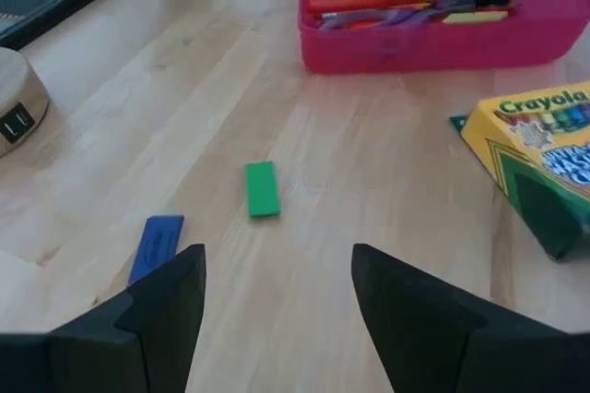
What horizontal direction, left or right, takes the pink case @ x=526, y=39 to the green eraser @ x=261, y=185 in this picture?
left
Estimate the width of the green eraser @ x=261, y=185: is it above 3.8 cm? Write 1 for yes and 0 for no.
0
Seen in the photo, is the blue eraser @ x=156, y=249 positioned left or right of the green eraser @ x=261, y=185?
left
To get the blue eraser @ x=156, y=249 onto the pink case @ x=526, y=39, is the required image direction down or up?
up
